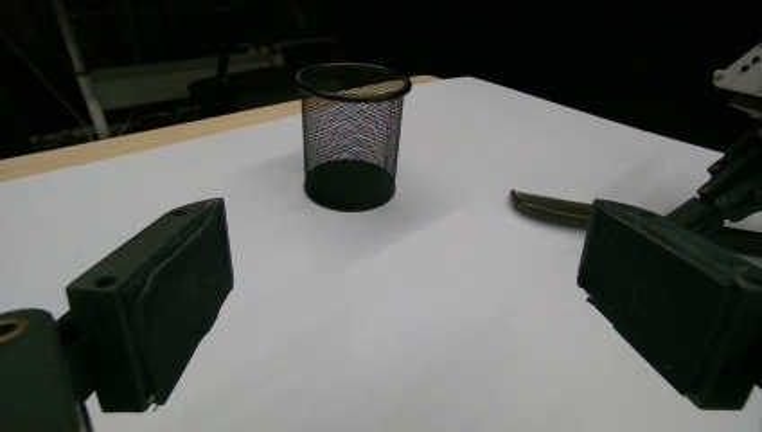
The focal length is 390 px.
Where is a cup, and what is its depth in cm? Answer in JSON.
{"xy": [358, 184], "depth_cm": 31.6}
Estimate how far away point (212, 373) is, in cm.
20.1
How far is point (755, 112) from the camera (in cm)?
25.8
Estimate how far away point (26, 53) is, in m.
1.34
